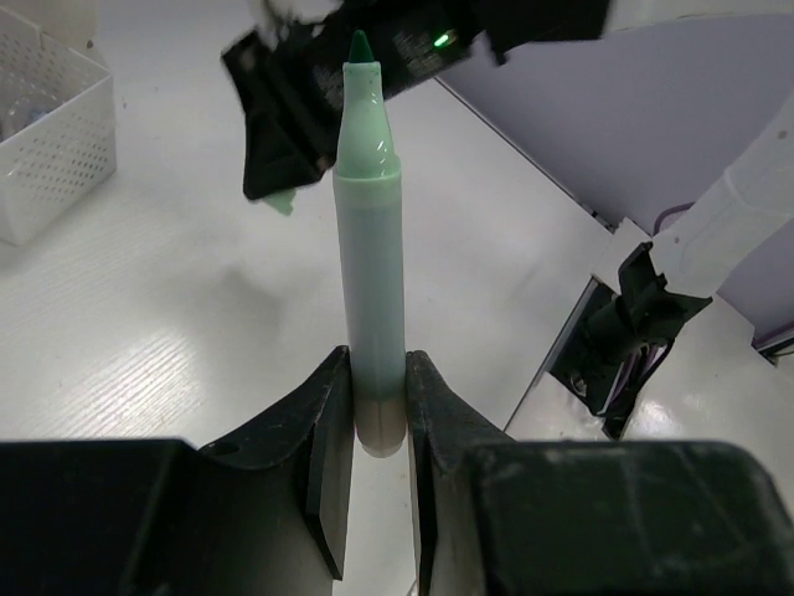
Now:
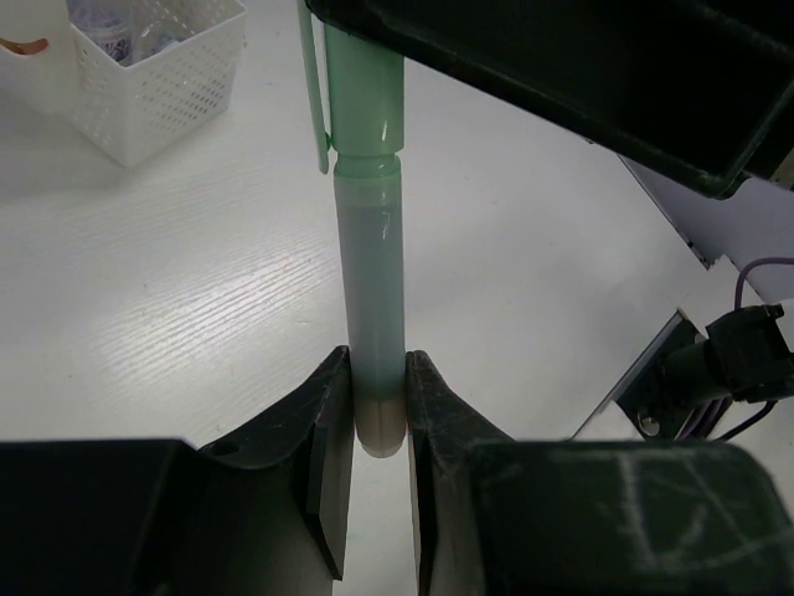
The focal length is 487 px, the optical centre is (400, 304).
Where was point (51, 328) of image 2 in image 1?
out of view
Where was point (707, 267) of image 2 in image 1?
[613, 231]
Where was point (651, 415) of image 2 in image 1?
[583, 377]
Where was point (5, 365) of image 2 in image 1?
out of view
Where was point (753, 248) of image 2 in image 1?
[649, 206]
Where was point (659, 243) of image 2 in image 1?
[564, 218]
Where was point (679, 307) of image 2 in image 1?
[593, 273]
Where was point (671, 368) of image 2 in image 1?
[594, 329]
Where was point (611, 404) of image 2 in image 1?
[544, 375]
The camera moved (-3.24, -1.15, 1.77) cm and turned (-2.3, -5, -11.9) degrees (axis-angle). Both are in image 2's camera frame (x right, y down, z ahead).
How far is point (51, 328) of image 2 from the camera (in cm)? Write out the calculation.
In image 1: out of view, so can't triangulate
Estimated depth ≈ 31.1 cm
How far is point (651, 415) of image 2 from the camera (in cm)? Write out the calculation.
In image 1: (583, 377)
Lens distortion: small
With the camera's turn undone = (583, 377) rotated by (2.3, 5, 11.9) degrees = (614, 401)
Shift in x = 614 − 651 = -37 px
Pixels from centre = 614 − 400 = 214 px
Depth = (focal length × move right − pixels from centre × move ahead) ÷ shift = (487 × (-3.24) − 214 × 1.77) ÷ (-37) = (-1577.88 − 378.78) ÷ (-37) = -1956.66 ÷ (-37) = 52.9 cm
